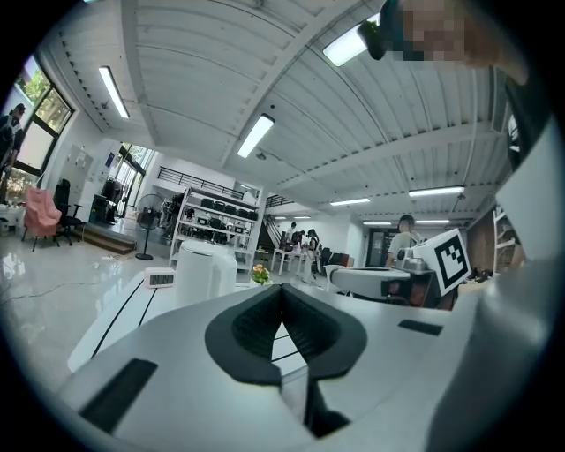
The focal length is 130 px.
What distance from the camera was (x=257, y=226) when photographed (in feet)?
12.274

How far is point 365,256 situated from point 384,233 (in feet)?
4.050

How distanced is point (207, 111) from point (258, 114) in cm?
88.2

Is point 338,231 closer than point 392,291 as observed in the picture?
No

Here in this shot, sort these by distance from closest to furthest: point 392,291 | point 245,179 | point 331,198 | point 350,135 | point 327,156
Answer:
point 392,291, point 350,135, point 327,156, point 245,179, point 331,198

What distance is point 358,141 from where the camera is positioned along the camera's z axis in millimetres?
1802

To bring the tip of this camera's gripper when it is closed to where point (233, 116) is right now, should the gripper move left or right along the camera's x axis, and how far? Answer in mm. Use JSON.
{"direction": "left", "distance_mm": 769}

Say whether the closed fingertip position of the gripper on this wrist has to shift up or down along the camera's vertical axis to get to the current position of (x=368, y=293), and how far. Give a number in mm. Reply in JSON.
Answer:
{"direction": "down", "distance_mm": 37}

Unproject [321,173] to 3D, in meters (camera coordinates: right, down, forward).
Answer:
(0.909, -1.082, 2.788)

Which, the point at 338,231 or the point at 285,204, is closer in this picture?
the point at 338,231

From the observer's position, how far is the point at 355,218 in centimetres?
473.5

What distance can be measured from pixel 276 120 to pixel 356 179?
226.6cm

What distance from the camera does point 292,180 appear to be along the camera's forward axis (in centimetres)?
363.4

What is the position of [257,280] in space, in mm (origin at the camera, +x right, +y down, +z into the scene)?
(-122, 303, 653)

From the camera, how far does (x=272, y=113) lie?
165.2 cm

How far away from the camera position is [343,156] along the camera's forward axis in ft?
7.450

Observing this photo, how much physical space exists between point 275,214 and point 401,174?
4.535 m

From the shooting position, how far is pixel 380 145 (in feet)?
5.561

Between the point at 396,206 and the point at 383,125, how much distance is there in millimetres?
3214

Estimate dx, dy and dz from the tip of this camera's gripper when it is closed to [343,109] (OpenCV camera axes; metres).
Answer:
(0.813, -1.530, 1.216)

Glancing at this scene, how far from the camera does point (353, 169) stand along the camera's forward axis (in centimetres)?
254.0

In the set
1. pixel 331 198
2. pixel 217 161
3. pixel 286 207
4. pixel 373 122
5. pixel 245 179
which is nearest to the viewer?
pixel 373 122

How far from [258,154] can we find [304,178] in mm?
1472

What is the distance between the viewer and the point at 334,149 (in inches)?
84.92

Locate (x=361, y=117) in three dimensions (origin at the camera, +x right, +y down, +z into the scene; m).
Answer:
(1.091, -1.413, 1.360)

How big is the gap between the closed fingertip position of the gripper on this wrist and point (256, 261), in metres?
4.287

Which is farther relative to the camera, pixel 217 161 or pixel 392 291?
pixel 217 161
